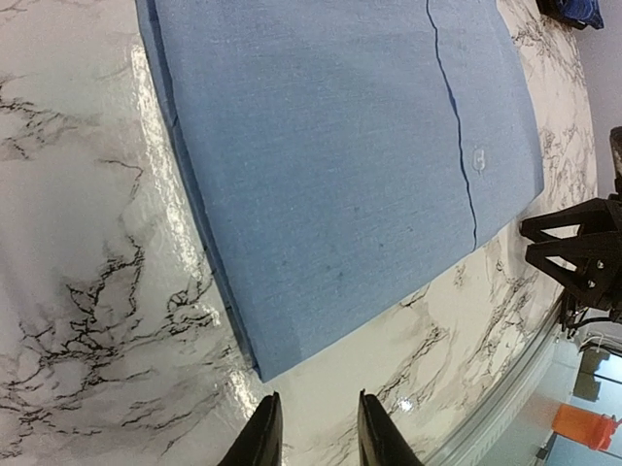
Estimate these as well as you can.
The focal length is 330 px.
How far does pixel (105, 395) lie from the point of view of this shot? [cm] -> Its depth is about 9.6 cm.
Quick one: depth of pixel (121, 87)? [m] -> That's 0.090 m.
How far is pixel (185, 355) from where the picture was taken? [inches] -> Maybe 4.4 in.
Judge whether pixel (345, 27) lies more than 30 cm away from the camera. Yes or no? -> no
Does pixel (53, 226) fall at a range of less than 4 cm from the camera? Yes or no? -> no
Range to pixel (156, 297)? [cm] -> 10.6 cm from the camera.
